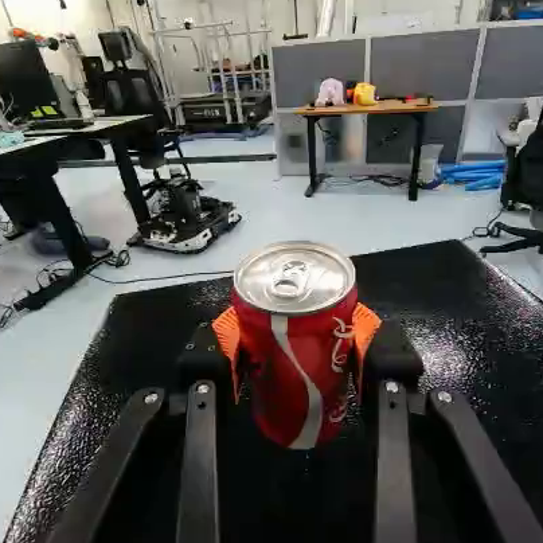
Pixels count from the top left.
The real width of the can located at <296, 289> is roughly 5.3 centimeters.
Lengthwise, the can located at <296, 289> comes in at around 11.4 centimeters.
